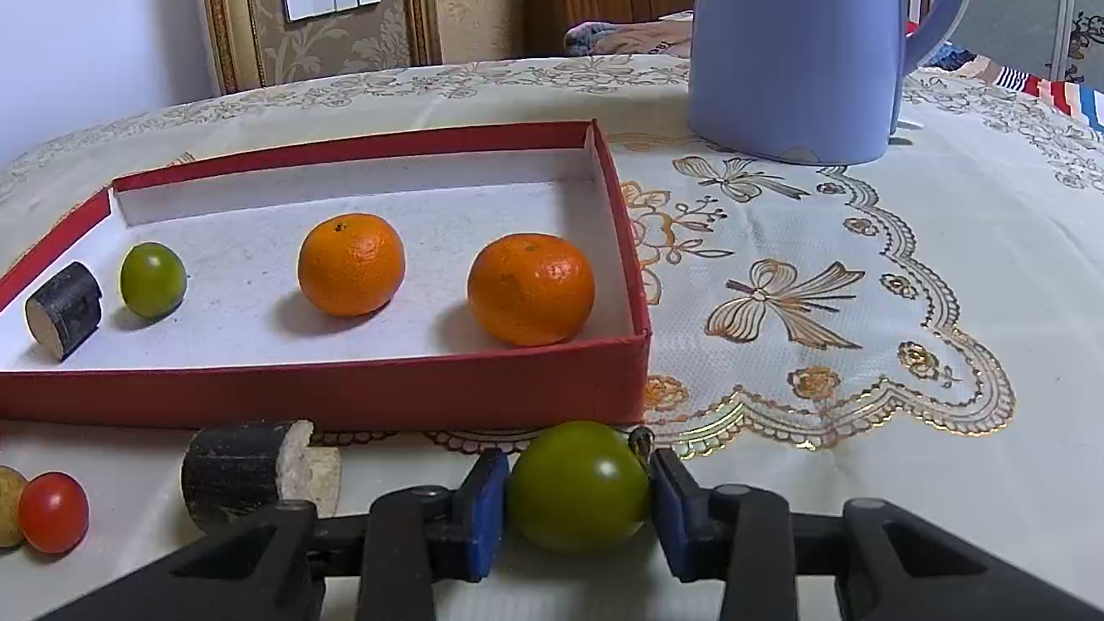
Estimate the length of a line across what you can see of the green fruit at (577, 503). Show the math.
True size ≈ 2.8 cm
Opposite edges: (577, 422), (577, 553)
Size in pixels = 553 − 422 = 131 px
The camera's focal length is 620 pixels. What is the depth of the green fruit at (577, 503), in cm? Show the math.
Distance from the camera = focal length × true size / size in pixels = 620 × 2.8 / 131 = 13.3 cm
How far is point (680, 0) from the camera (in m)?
1.318
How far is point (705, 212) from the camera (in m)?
0.301
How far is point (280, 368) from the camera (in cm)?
16.2
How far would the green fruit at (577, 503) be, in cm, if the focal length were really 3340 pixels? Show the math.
Distance from the camera = focal length × true size / size in pixels = 3340 × 2.8 / 131 = 71.4 cm
